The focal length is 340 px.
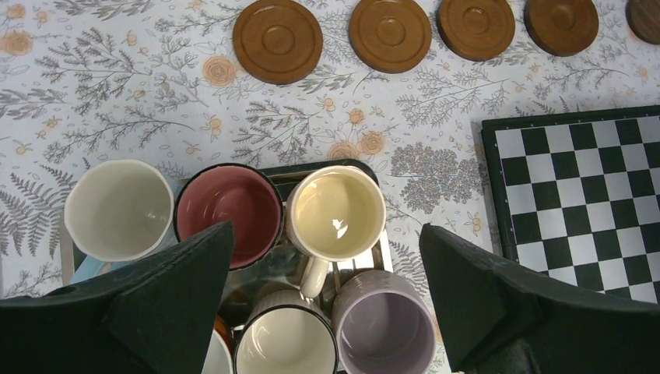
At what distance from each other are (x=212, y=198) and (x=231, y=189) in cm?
2.2

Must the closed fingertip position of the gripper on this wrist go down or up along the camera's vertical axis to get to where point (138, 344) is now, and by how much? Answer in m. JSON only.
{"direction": "down", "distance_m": 0.017}

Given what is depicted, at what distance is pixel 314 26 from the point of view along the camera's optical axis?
0.415 meters

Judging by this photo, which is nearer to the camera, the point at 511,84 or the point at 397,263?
the point at 397,263

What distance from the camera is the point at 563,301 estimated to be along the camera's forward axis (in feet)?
0.207

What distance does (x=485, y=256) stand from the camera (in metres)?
0.101

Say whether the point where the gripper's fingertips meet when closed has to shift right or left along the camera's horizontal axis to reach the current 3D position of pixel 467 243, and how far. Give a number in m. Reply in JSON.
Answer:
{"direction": "right", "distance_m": 0.048}

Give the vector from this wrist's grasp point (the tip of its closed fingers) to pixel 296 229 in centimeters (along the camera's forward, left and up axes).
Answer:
(15.7, 3.0, -1.7)

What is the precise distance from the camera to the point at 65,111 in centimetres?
37.3

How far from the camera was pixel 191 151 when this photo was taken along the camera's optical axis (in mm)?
386

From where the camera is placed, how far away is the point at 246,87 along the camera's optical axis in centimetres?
40.5

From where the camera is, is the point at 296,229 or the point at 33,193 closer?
the point at 296,229

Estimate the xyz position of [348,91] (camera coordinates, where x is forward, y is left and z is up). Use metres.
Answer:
(0.422, -0.021, 0.125)

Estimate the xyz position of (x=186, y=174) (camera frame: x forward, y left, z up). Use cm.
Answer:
(38.3, 16.7, 1.8)

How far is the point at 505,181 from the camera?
414mm

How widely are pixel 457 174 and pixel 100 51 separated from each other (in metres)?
0.456

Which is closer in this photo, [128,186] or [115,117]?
[128,186]

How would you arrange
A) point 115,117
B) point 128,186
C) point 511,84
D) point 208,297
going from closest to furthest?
point 208,297, point 128,186, point 115,117, point 511,84

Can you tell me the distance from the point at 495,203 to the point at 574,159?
12.6 cm

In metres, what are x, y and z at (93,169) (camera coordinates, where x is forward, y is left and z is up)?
(0.265, 0.191, 0.017)

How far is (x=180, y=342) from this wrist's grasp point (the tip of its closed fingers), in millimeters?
72

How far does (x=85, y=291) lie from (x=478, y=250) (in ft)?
0.350

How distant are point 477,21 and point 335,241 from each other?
1.170ft

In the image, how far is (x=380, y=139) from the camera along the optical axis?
42.0 cm

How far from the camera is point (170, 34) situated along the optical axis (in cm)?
40.0

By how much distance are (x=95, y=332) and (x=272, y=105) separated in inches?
14.53

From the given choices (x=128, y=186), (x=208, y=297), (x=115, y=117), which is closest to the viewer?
(x=208, y=297)
